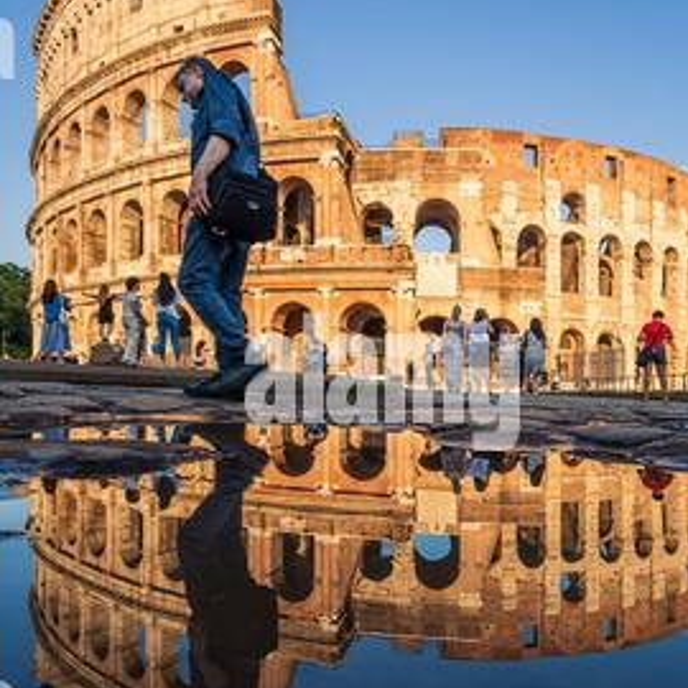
the tourist at pixel (x=202, y=240) max extent: 5.5 ft
the tourist at pixel (x=202, y=240) z distance from camera: 13.4 ft
